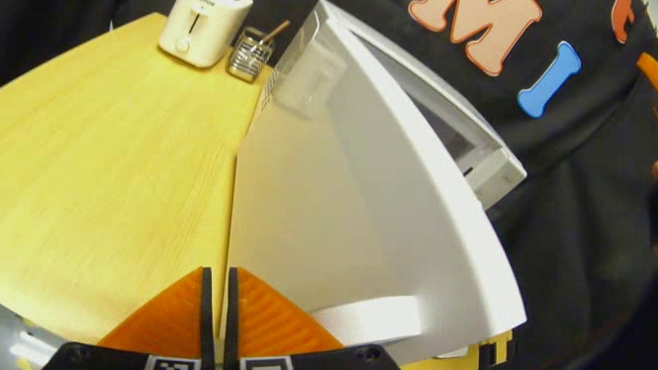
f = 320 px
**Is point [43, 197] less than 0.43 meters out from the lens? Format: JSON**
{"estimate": true}

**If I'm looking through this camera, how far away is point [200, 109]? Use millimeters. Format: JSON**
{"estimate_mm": 451}

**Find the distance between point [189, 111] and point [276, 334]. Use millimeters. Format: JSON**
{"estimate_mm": 425}

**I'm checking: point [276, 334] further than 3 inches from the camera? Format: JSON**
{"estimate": true}

